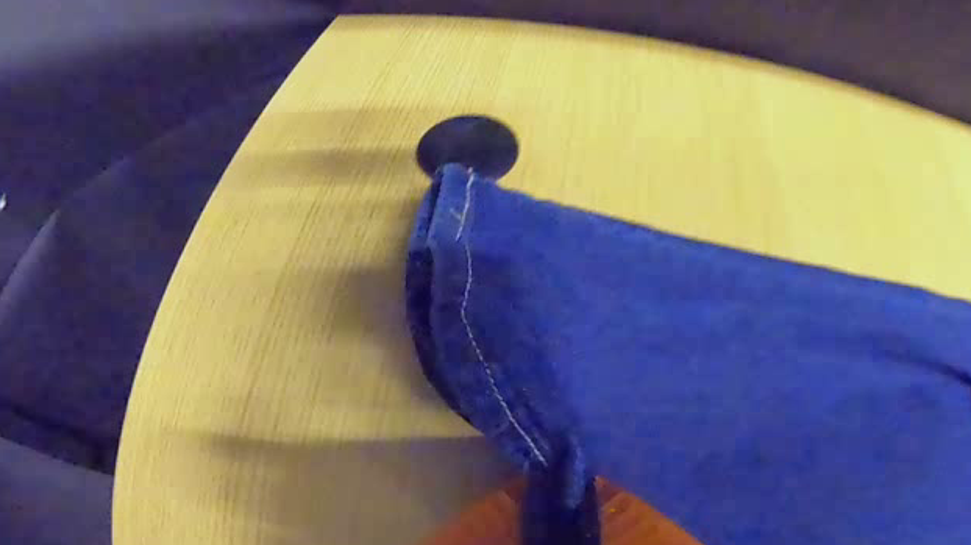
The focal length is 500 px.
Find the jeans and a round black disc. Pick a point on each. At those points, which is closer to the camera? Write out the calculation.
Jeans: pixel (748, 391), depth ~ 21.2 cm
Round black disc: pixel (467, 144), depth ~ 26.9 cm
Depths: 21.2 < 26.9
Closer to the camera: jeans
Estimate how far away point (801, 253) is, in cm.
25.1
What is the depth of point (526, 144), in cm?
27.1
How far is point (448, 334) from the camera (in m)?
0.204
